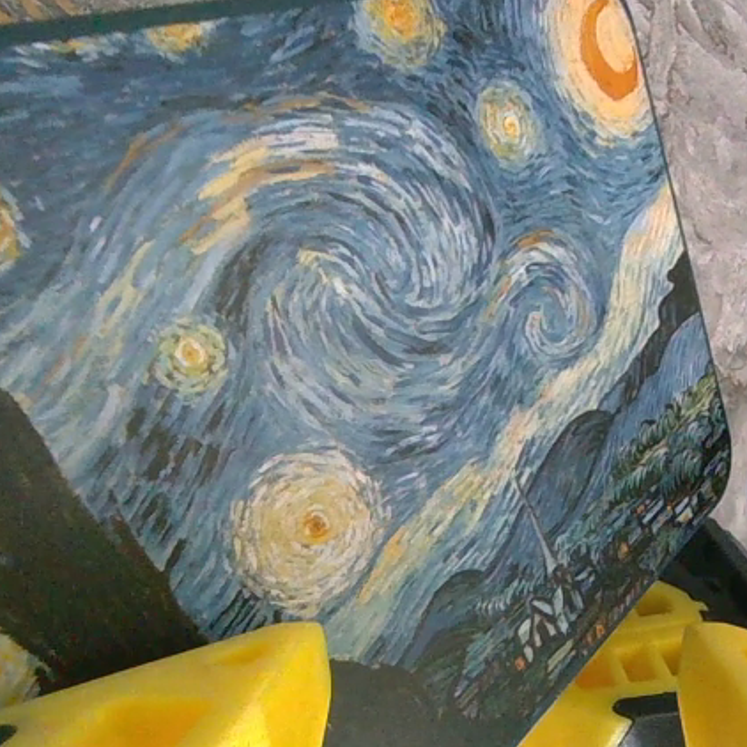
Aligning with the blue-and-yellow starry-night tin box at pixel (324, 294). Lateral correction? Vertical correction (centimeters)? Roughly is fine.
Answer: left: 2 cm; up: 4 cm
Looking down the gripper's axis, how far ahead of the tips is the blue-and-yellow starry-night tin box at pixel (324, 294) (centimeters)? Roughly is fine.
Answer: approx. 2 cm
